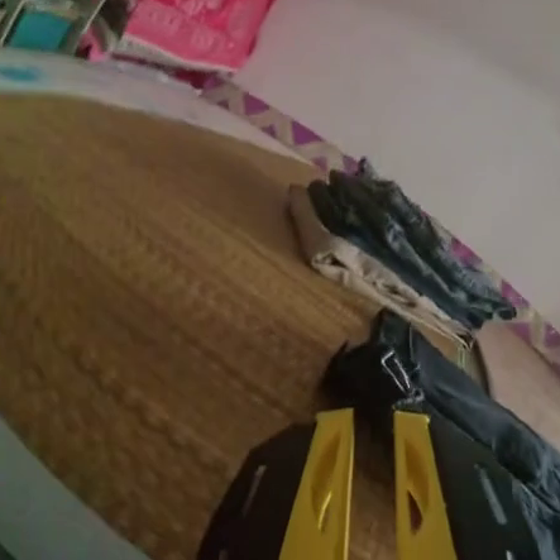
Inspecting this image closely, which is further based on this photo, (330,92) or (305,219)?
(330,92)

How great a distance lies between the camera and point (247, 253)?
48.4cm

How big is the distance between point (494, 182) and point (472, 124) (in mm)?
403

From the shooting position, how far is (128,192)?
0.477 metres

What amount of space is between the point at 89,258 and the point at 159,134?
2.239 ft

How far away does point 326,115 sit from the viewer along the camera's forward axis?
2366mm

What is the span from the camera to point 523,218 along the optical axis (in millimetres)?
1989

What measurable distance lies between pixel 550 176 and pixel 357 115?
1.287m

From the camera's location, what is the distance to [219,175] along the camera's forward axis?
30.99 inches

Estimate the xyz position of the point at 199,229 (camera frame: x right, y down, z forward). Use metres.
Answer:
(-0.105, -0.068, 0.478)

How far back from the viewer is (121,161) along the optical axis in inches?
22.81

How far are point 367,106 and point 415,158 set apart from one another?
1.534ft

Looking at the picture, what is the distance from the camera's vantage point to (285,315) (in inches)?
15.29

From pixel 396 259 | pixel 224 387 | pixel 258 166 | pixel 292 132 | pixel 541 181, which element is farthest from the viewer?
pixel 292 132

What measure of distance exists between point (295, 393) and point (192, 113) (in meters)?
1.603

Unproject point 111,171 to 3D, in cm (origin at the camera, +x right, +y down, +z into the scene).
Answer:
(-24.8, -17.1, 51.7)

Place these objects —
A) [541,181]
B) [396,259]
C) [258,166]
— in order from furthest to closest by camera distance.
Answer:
[541,181], [258,166], [396,259]

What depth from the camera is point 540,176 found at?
1.904m

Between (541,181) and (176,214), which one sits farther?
(541,181)

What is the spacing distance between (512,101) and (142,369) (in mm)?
2546

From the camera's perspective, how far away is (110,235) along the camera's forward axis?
14.18 inches

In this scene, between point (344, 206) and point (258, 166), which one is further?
point (258, 166)

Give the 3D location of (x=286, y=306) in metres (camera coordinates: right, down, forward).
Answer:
(0.007, 0.029, 0.408)
